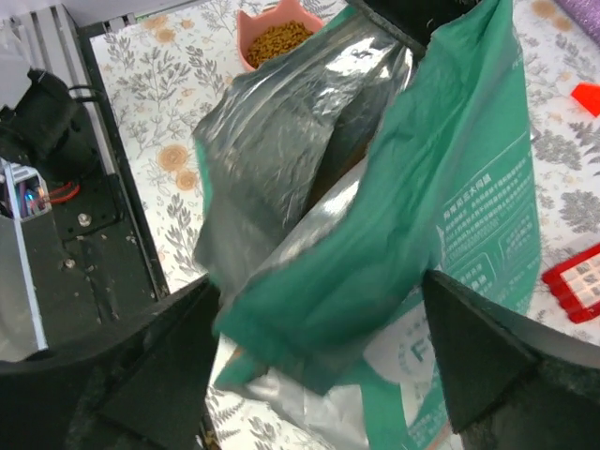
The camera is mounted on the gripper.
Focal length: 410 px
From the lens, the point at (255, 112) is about 14.8 cm away.
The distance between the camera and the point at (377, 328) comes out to 13.9 cm.
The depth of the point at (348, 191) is 12.3 cm.
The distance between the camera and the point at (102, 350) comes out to 8.0 cm.
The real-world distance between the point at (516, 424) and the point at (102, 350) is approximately 8.1 cm.
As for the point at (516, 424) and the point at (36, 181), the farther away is the point at (36, 181).
